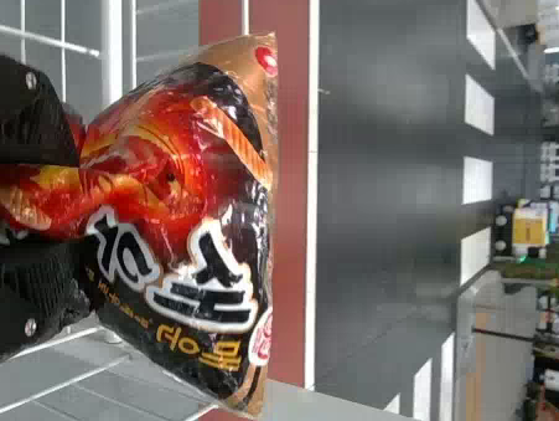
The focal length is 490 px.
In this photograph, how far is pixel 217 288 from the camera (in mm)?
165

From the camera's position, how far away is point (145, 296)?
0.162m

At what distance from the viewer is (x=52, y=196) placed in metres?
0.150

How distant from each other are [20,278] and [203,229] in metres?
0.056

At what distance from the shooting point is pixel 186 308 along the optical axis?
16.4cm

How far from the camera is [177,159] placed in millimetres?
155

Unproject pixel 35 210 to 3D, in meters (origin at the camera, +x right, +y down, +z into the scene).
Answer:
(-0.076, 0.000, 0.148)

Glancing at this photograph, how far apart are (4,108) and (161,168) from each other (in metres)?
0.048

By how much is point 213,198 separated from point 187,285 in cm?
3.1

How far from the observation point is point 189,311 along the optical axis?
16.5 centimetres

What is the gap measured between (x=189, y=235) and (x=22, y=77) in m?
0.068

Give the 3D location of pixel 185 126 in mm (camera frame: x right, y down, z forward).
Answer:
(-31, -28, 158)

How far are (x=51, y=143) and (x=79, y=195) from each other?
0.73 inches

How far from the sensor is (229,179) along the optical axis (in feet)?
0.526

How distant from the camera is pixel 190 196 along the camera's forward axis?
6.11 inches

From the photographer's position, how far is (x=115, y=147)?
15.9 cm

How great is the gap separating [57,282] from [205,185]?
0.055m

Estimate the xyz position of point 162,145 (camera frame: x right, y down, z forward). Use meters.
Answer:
(-0.038, -0.021, 0.155)
